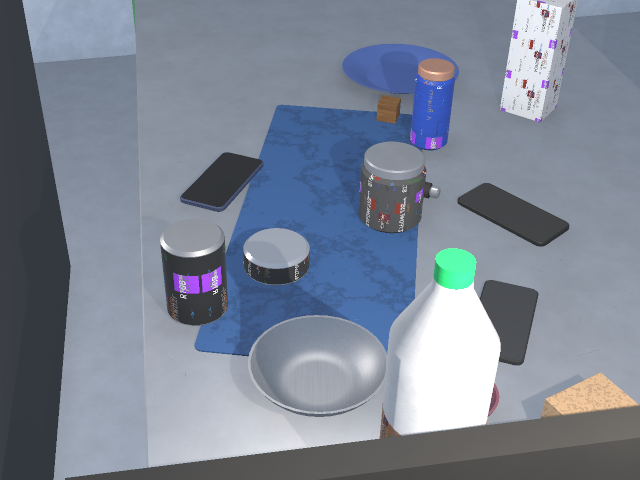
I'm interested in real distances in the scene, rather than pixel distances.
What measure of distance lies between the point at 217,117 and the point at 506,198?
0.508 m

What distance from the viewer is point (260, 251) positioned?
3.640 ft

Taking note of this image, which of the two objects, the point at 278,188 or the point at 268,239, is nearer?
the point at 268,239

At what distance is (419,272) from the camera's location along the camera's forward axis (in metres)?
1.142

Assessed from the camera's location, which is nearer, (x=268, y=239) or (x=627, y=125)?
(x=268, y=239)

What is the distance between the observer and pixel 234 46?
67.43 inches

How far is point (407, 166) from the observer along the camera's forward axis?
3.803 feet

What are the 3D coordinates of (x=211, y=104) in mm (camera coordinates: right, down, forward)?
(-187, -234, 1512)

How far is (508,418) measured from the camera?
36.97 inches

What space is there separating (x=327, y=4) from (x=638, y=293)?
3.454 feet

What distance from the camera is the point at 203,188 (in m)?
1.276

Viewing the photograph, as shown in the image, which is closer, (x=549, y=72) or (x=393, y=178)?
(x=393, y=178)

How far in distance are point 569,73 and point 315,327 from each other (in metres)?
0.895

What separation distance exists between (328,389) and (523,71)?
2.441 ft

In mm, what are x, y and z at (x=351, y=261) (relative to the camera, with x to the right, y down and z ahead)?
(42, 28, 1155)

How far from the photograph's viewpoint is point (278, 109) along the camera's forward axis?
1498mm

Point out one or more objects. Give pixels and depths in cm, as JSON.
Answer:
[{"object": "phone", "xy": [513, 214], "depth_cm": 124.2}, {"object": "jar", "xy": [392, 187], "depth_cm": 115.8}]

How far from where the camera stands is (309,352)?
39.47 inches
